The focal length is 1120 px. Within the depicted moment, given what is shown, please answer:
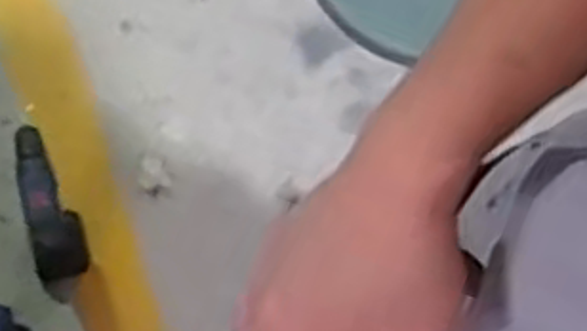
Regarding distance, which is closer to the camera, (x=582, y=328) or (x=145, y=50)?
(x=582, y=328)

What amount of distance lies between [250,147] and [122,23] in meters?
0.283

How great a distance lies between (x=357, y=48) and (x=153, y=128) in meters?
0.332

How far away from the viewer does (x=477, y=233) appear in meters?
0.692

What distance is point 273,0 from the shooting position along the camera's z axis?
174.6 centimetres

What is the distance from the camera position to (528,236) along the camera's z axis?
453 millimetres

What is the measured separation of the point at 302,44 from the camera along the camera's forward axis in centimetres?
172.2

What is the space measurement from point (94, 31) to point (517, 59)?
1.346 m

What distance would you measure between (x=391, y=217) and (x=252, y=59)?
51.02 inches

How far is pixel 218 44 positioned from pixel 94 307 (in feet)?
1.479

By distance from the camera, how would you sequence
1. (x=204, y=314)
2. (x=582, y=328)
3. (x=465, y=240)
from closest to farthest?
(x=582, y=328), (x=465, y=240), (x=204, y=314)

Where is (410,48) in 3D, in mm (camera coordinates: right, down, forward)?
(178, -177, 1722)

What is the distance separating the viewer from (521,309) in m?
0.448

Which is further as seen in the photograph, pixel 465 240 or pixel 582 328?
pixel 465 240

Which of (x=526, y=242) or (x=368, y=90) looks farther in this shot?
(x=368, y=90)

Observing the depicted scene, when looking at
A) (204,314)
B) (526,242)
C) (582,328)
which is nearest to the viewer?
(582,328)

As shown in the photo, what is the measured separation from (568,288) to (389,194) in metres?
0.076

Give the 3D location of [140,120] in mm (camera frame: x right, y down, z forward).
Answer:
(-228, -66, 1659)

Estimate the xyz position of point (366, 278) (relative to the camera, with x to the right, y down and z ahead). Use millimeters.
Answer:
(29, 45, 443)

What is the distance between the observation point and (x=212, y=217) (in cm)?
162.3

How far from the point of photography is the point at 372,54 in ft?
5.624

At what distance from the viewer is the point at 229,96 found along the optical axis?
1696 millimetres

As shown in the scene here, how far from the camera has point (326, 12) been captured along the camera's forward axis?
173.5 centimetres
